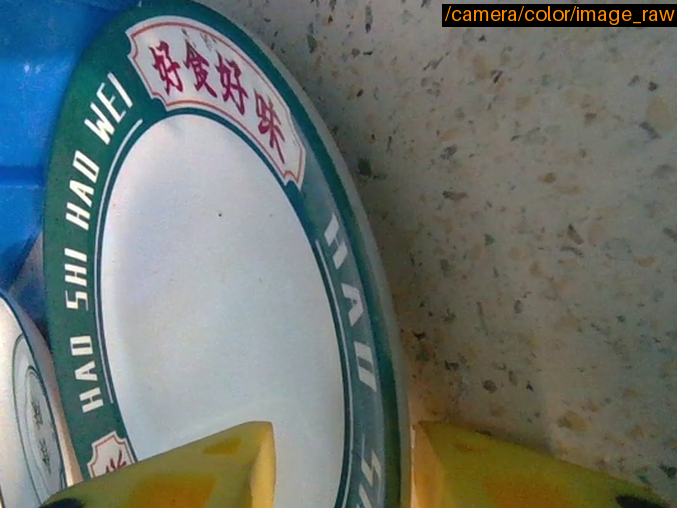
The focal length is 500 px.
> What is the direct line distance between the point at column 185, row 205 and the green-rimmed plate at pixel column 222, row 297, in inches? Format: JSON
{"estimate_in": 1.1}
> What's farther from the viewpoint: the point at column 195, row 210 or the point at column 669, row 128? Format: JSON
{"estimate": "point at column 195, row 210"}
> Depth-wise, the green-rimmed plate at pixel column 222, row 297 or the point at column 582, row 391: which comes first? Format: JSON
{"estimate": "point at column 582, row 391"}
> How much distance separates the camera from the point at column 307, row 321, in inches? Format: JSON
{"estimate_in": 4.1}
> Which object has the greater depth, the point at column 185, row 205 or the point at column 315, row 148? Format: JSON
{"estimate": "point at column 185, row 205"}
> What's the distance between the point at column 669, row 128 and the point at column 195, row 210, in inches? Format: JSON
{"estimate_in": 4.3}
